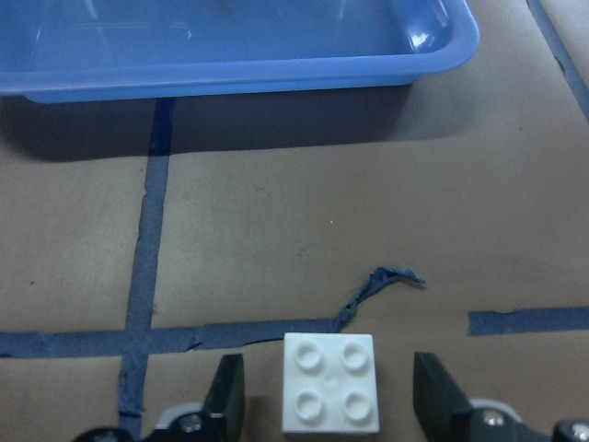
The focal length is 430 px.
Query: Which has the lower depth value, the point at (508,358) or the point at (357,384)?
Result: The point at (357,384)
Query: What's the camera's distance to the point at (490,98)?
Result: About 24.6 cm
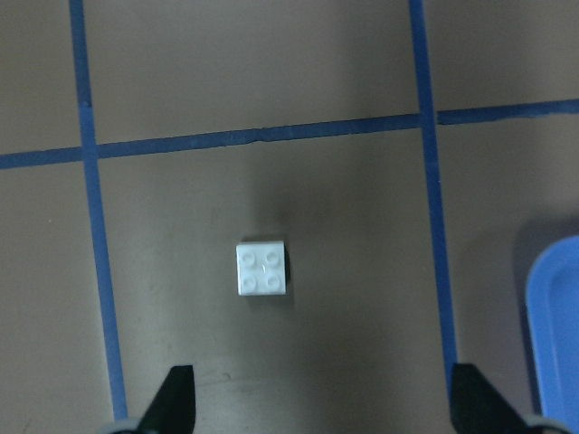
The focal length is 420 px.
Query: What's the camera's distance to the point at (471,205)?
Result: About 30.0 cm
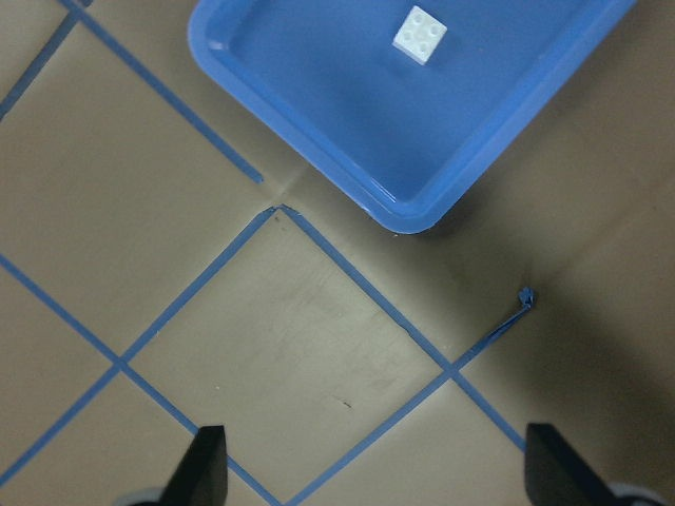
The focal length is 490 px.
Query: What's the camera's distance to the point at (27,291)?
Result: About 49.3 cm
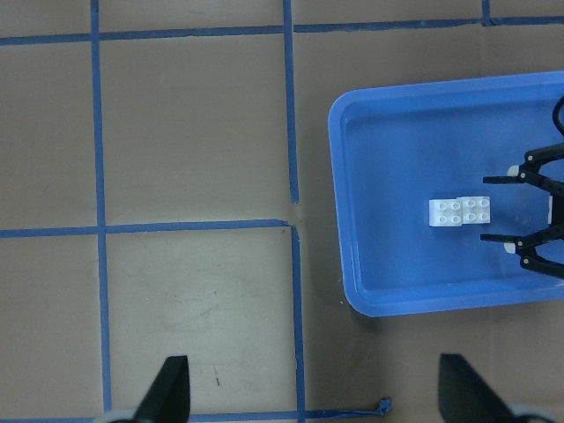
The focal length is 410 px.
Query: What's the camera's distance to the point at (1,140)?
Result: About 51.3 cm
